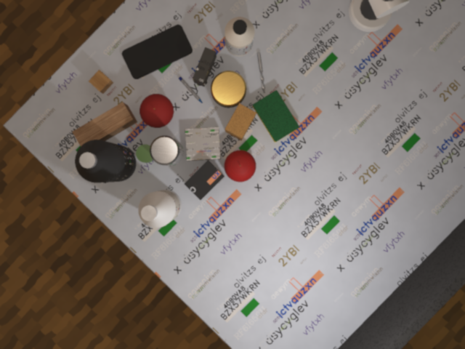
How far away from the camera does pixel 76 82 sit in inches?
57.72

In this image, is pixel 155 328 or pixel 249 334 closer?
pixel 249 334

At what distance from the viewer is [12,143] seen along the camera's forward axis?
7.810ft

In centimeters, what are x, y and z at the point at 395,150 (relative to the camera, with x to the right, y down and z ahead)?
(39.3, -5.7, 146.6)

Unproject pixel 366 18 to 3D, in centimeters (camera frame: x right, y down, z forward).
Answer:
(31.5, -36.7, 143.1)

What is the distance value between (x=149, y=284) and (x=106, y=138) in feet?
3.519

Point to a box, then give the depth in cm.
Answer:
(240,121), 137.5 cm

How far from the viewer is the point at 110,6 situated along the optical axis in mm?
2381

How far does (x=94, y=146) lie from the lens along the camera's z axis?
3.952ft

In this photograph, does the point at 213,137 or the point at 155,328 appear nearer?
the point at 213,137

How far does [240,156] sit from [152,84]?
0.281m

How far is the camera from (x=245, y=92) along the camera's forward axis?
1435 mm

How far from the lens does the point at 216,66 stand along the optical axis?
1466 millimetres

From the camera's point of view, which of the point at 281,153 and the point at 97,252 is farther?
the point at 97,252

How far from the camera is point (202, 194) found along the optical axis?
1413mm

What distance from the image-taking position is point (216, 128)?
1.442m

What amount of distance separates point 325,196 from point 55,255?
1322mm

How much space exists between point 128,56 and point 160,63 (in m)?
0.077
